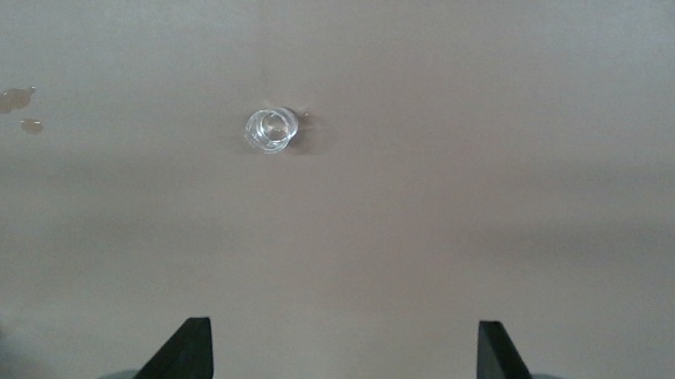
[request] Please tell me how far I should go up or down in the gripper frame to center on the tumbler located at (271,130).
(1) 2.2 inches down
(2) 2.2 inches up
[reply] 2
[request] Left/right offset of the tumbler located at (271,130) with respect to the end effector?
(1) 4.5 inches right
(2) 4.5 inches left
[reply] 2
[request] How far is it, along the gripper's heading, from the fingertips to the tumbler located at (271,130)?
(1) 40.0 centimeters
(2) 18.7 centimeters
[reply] 1
